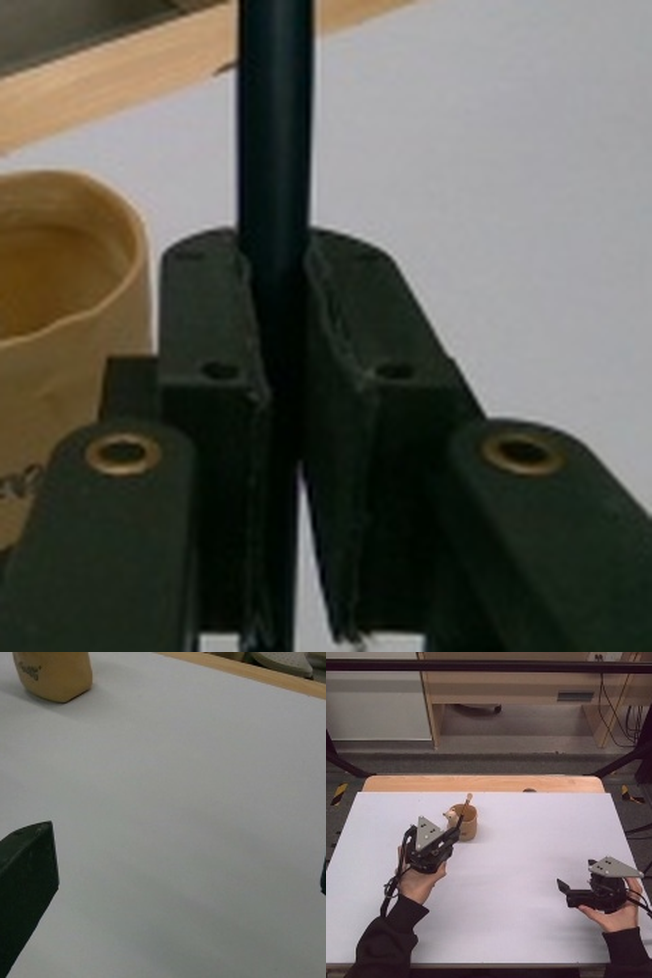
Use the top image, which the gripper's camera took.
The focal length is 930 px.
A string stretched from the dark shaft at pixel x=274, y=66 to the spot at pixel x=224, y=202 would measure 275 millimetres.
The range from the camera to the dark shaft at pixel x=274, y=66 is 89 millimetres.
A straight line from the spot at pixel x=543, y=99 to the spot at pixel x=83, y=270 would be 248 millimetres long.
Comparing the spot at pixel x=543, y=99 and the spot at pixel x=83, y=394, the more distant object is the spot at pixel x=543, y=99.
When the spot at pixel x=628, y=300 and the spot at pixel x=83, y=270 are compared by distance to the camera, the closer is the spot at pixel x=83, y=270.
